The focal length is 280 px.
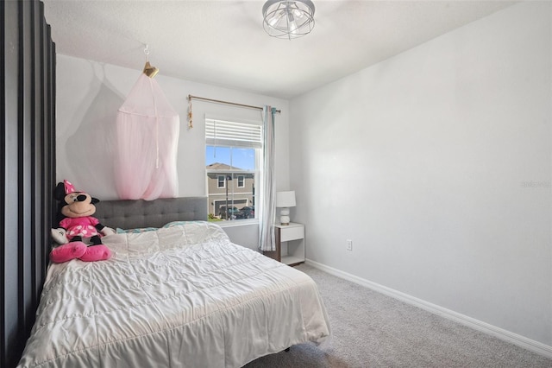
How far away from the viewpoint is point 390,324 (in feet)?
7.68

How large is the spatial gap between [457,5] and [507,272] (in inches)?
79.8

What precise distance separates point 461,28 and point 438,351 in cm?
254

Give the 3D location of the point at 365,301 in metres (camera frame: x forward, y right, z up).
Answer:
(2.77, 0.90, -1.18)

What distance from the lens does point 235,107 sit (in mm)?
3797

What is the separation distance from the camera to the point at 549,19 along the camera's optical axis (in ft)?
6.15

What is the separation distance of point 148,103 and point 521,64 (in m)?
3.14

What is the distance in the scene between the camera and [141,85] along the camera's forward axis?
2.65 m

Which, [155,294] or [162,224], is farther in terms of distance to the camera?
[162,224]

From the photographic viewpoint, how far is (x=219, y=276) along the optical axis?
6.19ft

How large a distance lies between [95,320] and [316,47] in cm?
263

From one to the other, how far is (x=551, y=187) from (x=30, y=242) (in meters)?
3.26

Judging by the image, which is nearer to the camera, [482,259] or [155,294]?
[155,294]

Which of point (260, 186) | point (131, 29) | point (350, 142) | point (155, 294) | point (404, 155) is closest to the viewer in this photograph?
point (155, 294)

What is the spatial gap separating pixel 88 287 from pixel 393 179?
273 centimetres

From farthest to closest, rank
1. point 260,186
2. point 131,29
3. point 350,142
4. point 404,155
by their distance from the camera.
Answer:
point 260,186, point 350,142, point 404,155, point 131,29

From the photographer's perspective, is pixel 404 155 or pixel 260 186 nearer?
pixel 404 155

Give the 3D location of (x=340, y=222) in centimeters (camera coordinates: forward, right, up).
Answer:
(348, 81, -49)

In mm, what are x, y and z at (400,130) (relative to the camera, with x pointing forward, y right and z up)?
(2795, 1264, 538)

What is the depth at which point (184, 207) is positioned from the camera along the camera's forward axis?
3266 mm

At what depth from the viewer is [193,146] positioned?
3475 millimetres

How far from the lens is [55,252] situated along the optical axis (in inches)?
82.1

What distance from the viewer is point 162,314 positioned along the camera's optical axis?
1369 mm
